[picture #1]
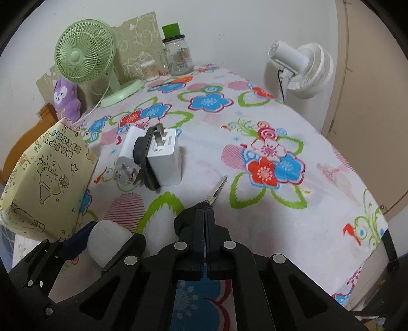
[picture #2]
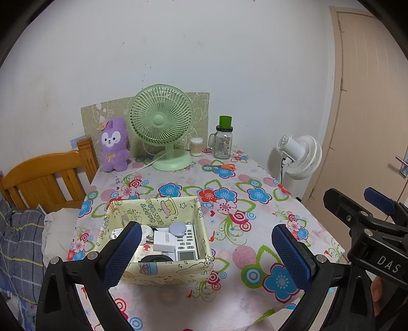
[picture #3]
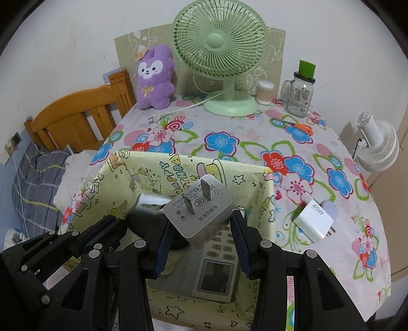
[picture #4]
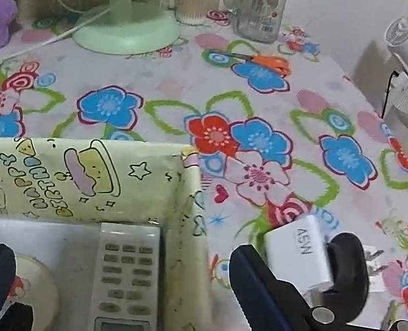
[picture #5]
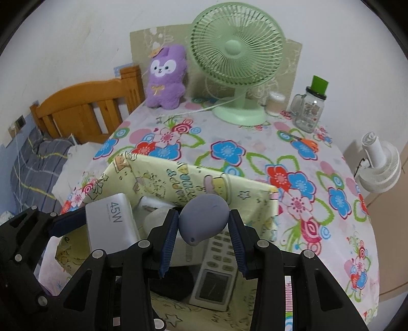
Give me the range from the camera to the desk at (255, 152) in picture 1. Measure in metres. 0.170
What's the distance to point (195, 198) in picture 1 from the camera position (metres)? 0.149
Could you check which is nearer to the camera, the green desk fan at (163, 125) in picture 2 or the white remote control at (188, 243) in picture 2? white remote control
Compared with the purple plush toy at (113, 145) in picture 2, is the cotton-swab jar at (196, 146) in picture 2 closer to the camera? No.
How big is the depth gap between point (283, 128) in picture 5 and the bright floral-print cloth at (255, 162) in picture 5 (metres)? 0.101
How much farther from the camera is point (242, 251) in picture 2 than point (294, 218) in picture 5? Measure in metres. 0.087
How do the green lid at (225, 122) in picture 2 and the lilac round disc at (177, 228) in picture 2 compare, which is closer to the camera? lilac round disc
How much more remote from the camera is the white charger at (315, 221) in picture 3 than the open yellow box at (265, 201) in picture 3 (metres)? 0.041
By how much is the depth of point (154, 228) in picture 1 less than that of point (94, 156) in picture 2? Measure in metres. 0.450
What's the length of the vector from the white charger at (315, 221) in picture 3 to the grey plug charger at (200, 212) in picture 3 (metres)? 0.192
